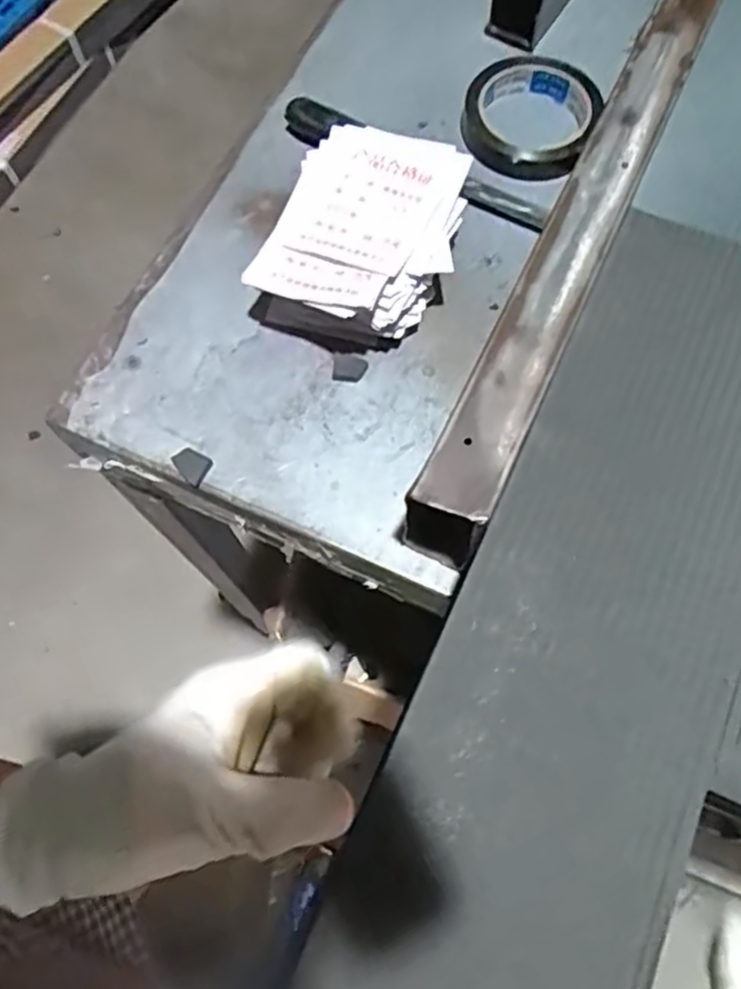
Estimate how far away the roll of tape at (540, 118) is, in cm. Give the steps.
Edge pixels: (461, 114), (601, 114)
Real span ≈ 10.5 cm
Span in pixels = 601 - 461 = 140 px
Focal length ≈ 700 px
Distance from the camera = focal length · real span / span in pixels = 700 · 10.5 / 140 = 52.5 cm
